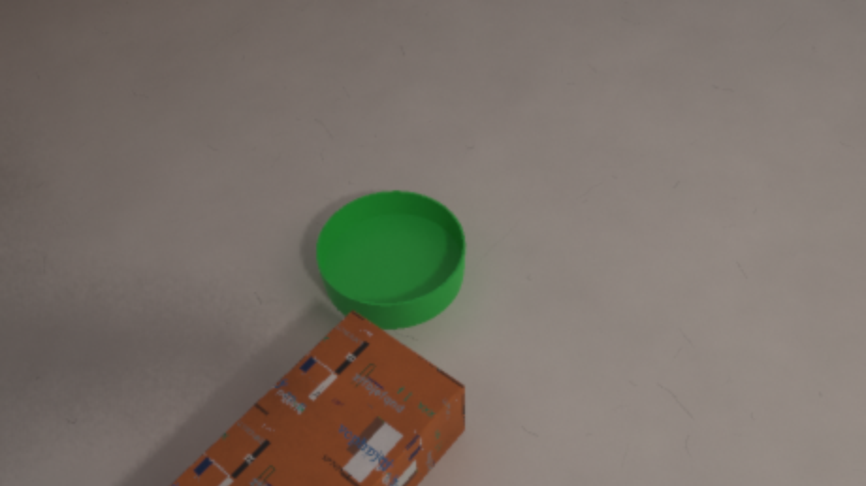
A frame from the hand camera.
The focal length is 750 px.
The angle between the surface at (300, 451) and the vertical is 90 degrees.
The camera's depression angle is 49 degrees.
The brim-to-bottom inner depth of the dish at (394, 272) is 2 cm.
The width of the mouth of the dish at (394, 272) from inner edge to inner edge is 8 cm.
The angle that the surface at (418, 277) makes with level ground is 0 degrees.
